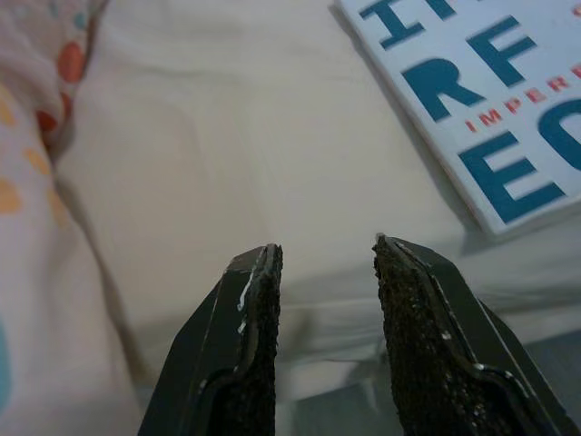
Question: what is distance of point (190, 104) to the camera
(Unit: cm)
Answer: 23.7

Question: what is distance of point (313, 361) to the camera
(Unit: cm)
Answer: 22.1

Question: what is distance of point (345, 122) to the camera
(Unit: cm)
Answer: 19.5

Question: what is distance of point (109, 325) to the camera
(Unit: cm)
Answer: 16.2

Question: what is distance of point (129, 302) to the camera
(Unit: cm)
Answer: 19.1

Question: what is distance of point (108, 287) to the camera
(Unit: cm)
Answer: 19.5

